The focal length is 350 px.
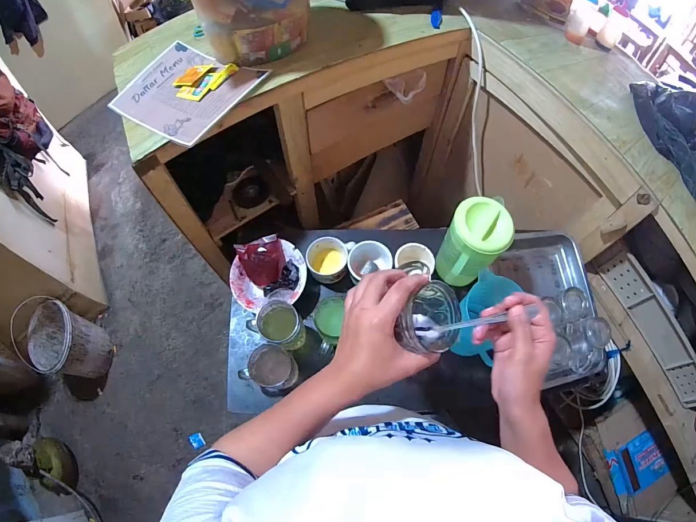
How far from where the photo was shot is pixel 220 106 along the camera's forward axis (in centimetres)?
54.1

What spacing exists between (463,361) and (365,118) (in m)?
0.585

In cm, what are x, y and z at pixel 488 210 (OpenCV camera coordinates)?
(24.3, -8.8, 57.5)

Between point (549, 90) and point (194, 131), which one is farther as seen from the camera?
point (549, 90)

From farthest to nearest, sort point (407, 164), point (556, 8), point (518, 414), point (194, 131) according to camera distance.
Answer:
point (407, 164), point (556, 8), point (194, 131), point (518, 414)

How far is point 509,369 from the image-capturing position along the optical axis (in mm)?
309

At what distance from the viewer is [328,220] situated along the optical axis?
3.492 ft

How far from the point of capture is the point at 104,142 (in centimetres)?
225.5

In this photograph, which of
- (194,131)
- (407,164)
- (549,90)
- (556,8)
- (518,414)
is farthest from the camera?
(407,164)

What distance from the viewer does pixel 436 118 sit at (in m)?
0.994

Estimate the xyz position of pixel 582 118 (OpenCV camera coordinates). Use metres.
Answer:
(0.484, -0.301, 0.575)

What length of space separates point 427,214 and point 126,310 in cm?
151.5

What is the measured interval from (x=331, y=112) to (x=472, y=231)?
38.9cm

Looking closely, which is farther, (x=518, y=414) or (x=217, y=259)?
(x=217, y=259)

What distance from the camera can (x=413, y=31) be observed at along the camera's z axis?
65.8 centimetres

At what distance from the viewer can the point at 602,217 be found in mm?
651

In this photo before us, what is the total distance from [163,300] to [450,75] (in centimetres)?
153.7

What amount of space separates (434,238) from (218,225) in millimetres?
522

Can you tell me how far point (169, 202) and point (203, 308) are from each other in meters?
1.028

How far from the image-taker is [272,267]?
2.379 ft

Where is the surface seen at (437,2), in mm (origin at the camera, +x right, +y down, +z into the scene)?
(218, -670, 712)

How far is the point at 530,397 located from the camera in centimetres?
30.7

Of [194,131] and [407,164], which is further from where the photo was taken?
[407,164]
